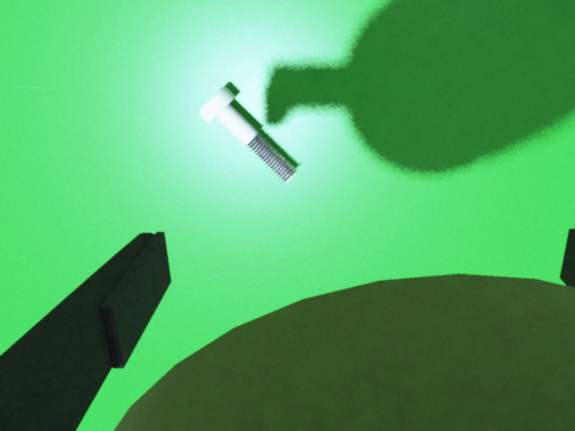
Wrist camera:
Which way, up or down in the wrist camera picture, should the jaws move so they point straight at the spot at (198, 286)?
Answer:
down
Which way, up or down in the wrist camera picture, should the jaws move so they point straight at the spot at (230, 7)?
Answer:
up
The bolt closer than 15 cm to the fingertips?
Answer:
yes
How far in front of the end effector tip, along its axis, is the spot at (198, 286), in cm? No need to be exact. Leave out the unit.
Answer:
10
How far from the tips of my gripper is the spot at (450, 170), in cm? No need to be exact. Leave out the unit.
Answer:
11
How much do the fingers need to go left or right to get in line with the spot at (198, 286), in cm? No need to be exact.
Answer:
left 7
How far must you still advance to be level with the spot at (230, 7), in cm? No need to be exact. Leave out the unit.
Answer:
11
